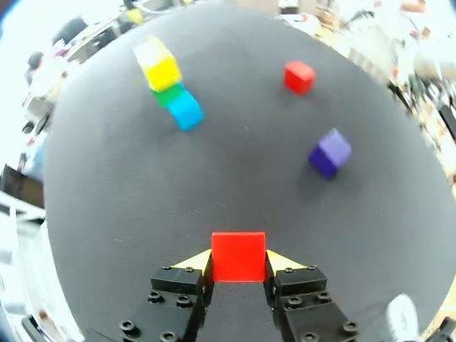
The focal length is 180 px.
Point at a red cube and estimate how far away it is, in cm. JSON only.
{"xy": [238, 256], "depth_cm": 9.6}
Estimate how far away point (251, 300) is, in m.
0.143
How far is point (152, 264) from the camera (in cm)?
15.7
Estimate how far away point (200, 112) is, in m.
0.195
